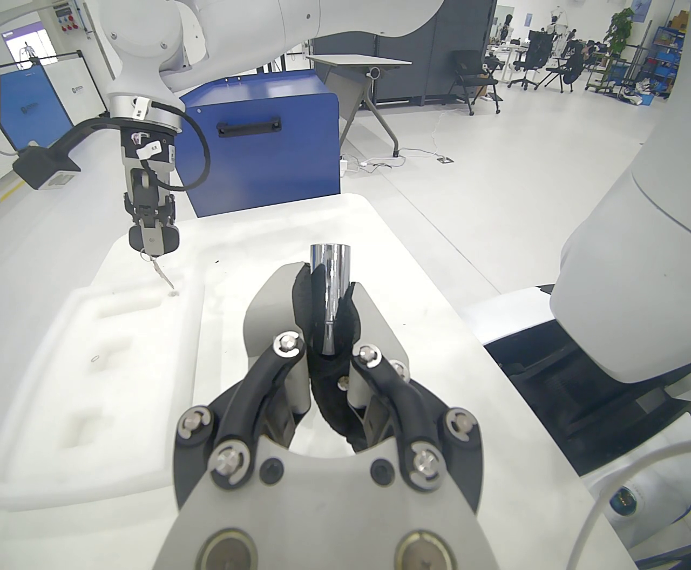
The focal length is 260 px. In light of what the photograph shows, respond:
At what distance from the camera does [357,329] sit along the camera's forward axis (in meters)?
0.10

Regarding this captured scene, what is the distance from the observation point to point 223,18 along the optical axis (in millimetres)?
239

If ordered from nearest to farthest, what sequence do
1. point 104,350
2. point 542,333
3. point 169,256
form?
1. point 104,350
2. point 169,256
3. point 542,333

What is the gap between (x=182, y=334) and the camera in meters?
0.33

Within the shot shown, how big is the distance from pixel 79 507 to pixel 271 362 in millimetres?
334

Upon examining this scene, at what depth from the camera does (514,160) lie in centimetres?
239.9

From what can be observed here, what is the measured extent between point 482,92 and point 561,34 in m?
2.37

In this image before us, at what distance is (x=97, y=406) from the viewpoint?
0.896ft

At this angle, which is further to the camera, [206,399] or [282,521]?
[206,399]

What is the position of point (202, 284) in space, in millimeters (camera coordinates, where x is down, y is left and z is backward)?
(-11, 219, -438)

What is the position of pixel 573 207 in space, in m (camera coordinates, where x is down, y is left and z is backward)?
(-0.619, -1.799, -1.802)

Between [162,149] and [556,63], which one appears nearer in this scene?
[162,149]

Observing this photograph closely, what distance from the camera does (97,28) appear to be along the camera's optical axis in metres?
3.54

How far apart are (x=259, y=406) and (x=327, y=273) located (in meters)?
0.07

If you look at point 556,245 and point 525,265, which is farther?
point 556,245

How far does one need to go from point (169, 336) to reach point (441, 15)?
5004 mm

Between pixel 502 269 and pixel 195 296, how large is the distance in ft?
4.96

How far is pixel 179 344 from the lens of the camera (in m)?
0.32

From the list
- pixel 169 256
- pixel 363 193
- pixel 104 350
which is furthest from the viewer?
pixel 363 193

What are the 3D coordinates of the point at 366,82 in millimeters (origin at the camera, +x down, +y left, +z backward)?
(-1654, -285, -1989)

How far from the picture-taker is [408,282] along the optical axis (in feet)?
1.41

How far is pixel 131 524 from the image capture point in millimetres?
220

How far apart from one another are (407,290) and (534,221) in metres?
1.84
